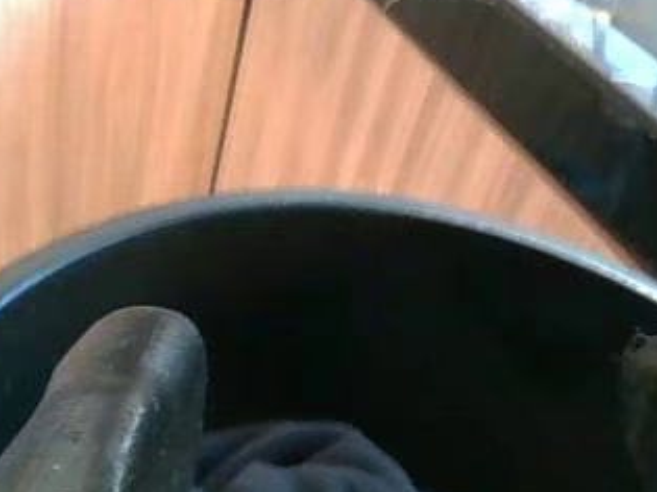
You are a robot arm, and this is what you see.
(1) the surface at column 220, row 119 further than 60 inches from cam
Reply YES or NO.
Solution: NO.
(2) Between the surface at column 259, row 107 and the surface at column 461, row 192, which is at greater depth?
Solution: The surface at column 259, row 107.
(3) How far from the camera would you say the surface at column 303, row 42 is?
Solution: About 42.4 inches.
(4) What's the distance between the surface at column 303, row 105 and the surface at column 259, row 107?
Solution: About 4.9 inches.
